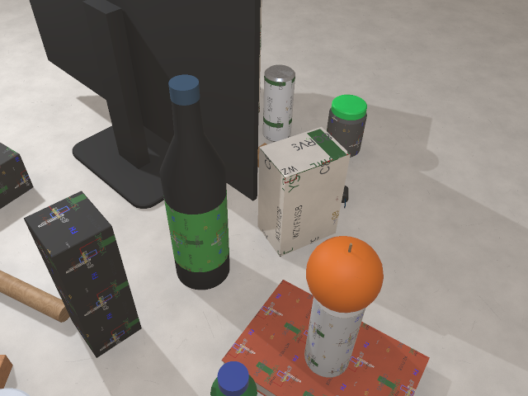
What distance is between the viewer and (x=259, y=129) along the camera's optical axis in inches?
36.77

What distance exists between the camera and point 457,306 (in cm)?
66.1

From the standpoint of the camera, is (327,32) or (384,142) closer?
(384,142)

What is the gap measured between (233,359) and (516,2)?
4.398 ft

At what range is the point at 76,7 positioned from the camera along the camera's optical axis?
74.5 cm

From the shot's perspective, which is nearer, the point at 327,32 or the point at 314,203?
the point at 314,203

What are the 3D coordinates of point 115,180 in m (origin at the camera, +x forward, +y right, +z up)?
(0.810, -0.247, 0.029)

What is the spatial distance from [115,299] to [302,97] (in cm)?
61.4

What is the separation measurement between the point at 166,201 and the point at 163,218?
0.196m

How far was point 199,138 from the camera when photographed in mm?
522

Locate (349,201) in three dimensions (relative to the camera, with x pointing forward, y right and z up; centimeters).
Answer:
(80.0, 14.0, -0.6)

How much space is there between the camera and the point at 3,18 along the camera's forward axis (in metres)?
1.246

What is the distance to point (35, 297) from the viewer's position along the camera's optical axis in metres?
0.627

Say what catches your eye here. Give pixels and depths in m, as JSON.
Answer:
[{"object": "monitor", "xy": [143, 75], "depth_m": 0.710}, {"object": "can", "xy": [278, 102], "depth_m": 0.843}]

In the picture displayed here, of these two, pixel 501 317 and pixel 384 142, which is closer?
pixel 501 317

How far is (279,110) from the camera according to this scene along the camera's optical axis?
2.804ft

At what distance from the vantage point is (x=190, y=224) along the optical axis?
0.578 meters

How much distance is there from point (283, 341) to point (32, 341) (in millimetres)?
313
